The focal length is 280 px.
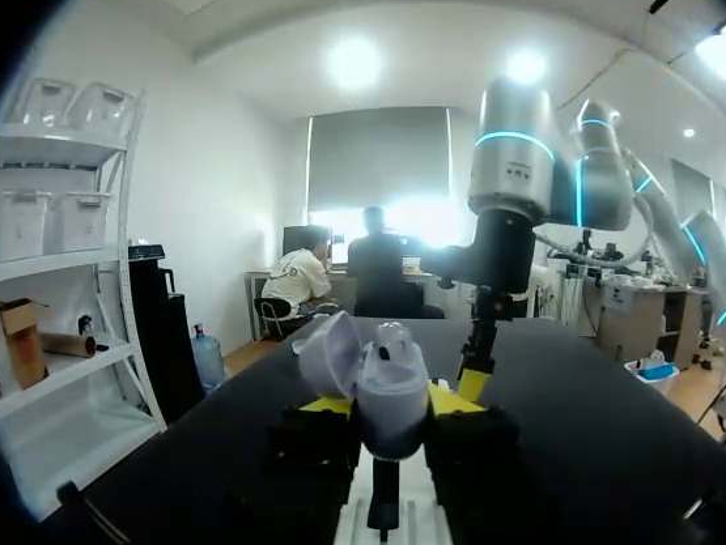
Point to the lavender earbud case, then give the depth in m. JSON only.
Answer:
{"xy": [382, 383], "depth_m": 0.082}

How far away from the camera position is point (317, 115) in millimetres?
2828

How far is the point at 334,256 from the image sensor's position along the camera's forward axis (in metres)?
2.846

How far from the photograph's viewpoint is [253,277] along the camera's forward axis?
2448 millimetres

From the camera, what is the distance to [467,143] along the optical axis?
2.527 m

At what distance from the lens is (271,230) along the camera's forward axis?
283.3 centimetres

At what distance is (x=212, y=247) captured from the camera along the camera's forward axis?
206.8 cm

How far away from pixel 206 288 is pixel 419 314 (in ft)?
5.593

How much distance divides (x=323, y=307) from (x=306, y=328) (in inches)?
52.07

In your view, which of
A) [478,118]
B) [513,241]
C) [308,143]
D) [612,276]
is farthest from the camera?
[308,143]

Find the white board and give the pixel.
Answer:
(399, 543)

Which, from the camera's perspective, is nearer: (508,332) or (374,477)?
(374,477)

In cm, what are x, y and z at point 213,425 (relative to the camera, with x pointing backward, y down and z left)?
(-26.0, 18.0, 18.6)

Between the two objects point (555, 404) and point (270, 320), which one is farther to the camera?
point (270, 320)

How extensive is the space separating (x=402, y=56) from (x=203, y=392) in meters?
2.866

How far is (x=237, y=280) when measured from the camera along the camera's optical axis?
7.744ft

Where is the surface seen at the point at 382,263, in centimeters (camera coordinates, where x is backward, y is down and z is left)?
(-183.5, -6.1, -13.0)

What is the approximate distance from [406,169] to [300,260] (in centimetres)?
154.7

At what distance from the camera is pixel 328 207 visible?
292.9 cm
